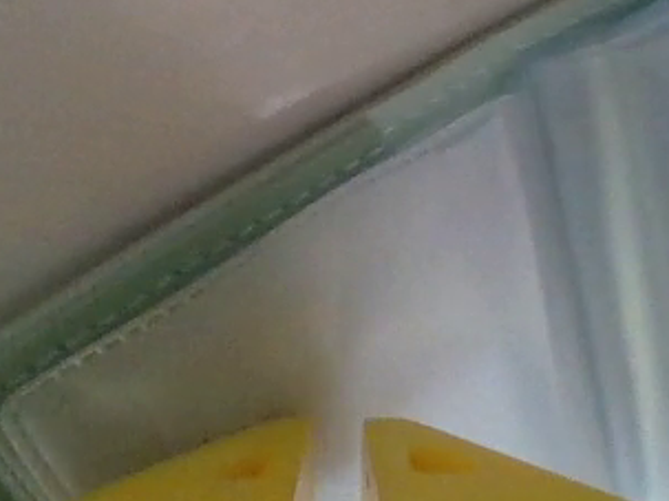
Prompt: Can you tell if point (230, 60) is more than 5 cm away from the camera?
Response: Yes

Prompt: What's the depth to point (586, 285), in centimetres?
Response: 10.7 cm

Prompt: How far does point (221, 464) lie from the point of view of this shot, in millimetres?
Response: 83 mm

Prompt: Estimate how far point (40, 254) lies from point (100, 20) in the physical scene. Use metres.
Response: 0.023 m

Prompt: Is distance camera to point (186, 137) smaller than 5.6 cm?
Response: No

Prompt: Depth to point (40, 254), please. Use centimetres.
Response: 8.1 cm

